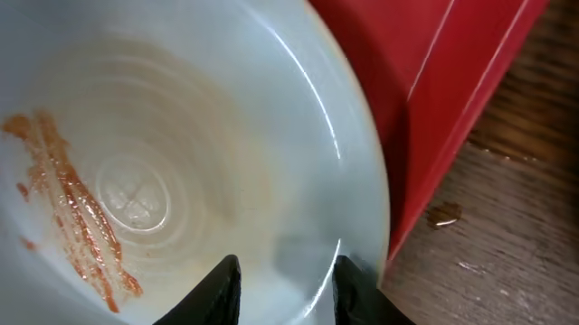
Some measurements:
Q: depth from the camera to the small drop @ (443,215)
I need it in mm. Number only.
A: 93
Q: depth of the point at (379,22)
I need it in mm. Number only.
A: 79
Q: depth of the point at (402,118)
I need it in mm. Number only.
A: 86
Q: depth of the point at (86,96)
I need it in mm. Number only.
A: 106
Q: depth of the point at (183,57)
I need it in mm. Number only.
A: 92
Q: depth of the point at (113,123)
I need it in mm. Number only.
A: 108
